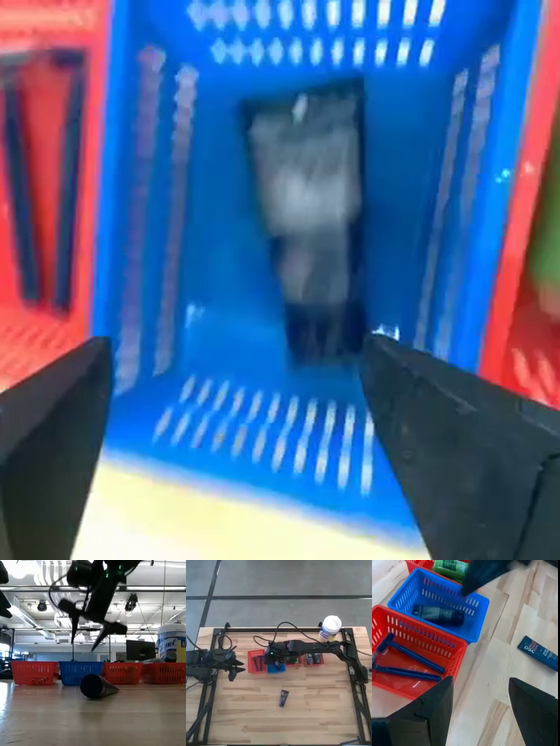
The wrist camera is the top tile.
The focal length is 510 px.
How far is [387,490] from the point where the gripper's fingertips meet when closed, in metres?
0.07

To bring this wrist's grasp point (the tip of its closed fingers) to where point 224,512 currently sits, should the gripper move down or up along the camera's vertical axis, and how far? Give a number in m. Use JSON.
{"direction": "down", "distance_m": 0.084}

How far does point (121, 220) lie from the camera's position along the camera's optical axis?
0.16 metres

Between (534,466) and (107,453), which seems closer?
(534,466)

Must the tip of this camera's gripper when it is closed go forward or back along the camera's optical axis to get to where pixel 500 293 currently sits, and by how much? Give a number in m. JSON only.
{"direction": "forward", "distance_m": 0.026}

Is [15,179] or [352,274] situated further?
[15,179]

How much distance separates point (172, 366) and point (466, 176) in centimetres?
12.2

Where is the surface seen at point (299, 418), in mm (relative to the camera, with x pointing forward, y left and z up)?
(177, -6, -48)

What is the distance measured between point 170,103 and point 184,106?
10 mm

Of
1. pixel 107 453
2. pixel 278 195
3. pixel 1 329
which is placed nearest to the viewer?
pixel 107 453

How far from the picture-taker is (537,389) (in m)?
0.16

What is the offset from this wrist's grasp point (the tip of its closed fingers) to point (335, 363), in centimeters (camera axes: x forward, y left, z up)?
(7.2, -2.5, -1.0)

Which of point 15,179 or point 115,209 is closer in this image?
point 115,209

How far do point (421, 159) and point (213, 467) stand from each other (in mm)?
125

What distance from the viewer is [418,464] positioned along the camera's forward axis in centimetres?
9.8

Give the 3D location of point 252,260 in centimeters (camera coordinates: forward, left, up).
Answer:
(20.1, 1.1, 0.8)

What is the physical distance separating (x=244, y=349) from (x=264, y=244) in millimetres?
43

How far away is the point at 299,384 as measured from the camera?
0.20 meters

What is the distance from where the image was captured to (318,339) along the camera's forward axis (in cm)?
17.9

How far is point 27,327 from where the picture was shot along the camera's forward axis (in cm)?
20.1

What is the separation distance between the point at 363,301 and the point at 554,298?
2.30 inches

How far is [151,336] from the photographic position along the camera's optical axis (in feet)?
0.61

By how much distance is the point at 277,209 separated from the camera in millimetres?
173

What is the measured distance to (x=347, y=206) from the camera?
0.17m

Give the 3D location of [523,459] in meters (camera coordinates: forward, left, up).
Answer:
(0.074, -0.032, -0.024)

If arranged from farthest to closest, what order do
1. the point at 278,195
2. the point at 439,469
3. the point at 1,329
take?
the point at 1,329 → the point at 278,195 → the point at 439,469

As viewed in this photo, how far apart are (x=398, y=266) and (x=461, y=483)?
11.0 cm
